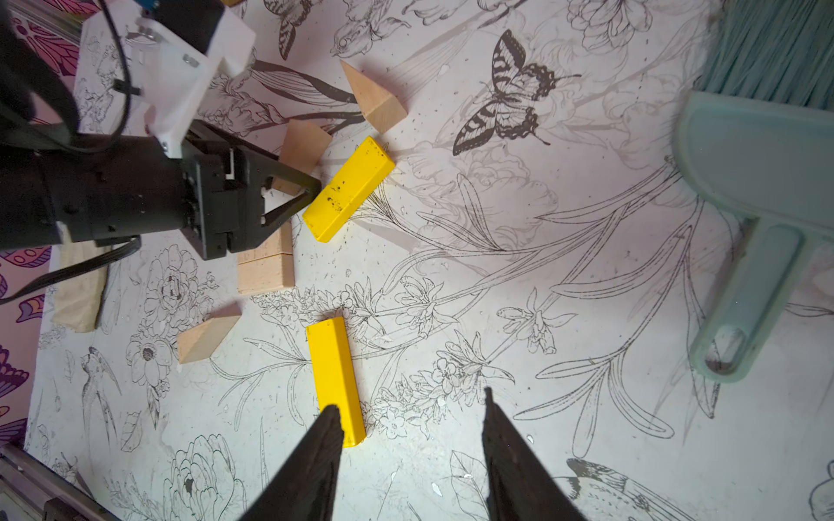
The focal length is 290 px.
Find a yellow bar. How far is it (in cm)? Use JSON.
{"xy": [334, 377], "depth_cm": 23.3}
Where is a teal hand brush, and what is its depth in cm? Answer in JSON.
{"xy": [754, 136], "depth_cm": 15.3}
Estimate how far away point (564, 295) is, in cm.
18.8
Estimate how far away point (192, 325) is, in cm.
33.3
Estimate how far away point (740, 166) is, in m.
0.154
